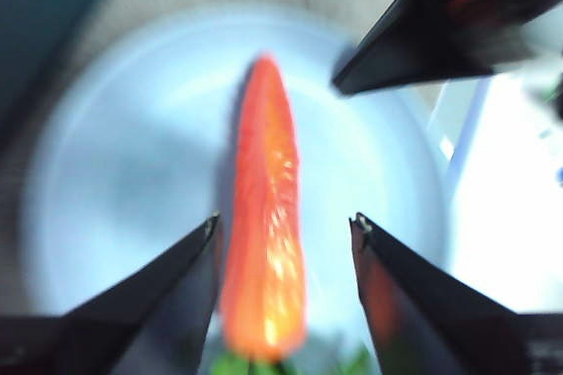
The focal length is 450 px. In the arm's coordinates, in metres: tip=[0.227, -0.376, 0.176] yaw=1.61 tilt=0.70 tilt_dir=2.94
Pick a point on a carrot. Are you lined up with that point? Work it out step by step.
Carrot: at (262, 303)
Where the gripper would land if it went straight down: (252, 251)
Gap right in the image ≈ 0.005 m
Gap up in the image ≈ -0.023 m
Image right, in the arm's axes = (cos(yaw), sin(yaw)) = (cos(1.61), sin(1.61)) = (-0.039, 0.999)
Image up, in the arm's axes = (-sin(yaw), cos(yaw)) = (-0.999, -0.039)
Move = gap right · image right + gap up · image up = 0.005 · (-0.039, 0.999) + (-0.023) · (-0.999, -0.039) = (0.023, 0.006) m
Goal = tip + move = (0.227, -0.376) + (0.023, 0.006) = (0.250, -0.370) m
Length of the move = √(0.023² + 0.006²) = 0.024 m
Lined up (within 0.02 m)? 0.024 ≥ 0.02, so no
